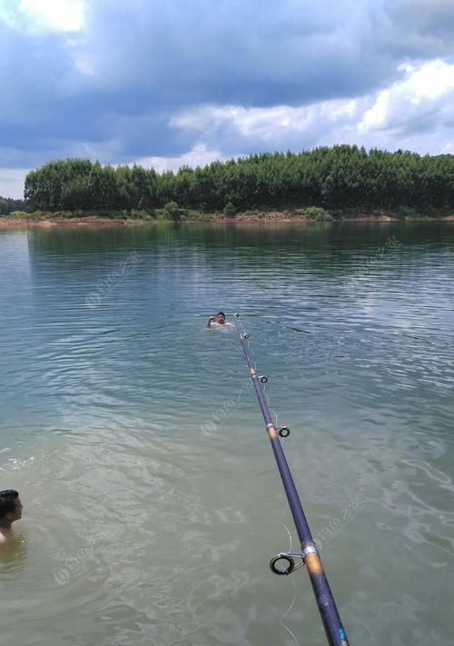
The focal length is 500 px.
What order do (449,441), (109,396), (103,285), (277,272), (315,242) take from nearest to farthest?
(449,441) → (109,396) → (103,285) → (277,272) → (315,242)

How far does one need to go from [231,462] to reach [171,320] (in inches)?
519

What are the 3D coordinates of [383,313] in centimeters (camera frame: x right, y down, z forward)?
(731, -47, 2322)

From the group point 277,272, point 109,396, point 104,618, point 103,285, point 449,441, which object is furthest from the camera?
point 277,272

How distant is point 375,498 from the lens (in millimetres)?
8383

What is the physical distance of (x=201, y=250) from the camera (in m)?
57.2

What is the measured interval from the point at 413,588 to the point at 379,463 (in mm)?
3154

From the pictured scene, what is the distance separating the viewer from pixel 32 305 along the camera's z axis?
25406 mm

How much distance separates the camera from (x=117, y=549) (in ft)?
23.7

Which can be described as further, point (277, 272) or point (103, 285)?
point (277, 272)

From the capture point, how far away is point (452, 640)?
5715mm

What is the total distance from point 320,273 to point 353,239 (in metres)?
38.3

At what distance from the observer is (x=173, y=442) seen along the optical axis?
34.1 feet

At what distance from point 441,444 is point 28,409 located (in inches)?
377

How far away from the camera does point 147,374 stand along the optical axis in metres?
14.9

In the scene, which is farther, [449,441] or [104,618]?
[449,441]

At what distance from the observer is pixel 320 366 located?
15.4m

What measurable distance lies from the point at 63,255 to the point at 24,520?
153ft

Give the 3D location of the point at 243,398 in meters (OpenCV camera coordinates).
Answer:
(0.44, 1.96, 12.91)

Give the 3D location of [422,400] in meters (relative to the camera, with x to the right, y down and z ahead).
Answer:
(4.89, 1.93, 12.45)

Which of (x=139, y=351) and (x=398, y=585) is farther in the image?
(x=139, y=351)

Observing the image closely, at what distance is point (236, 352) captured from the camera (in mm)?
17250

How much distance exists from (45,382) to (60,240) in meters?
65.9
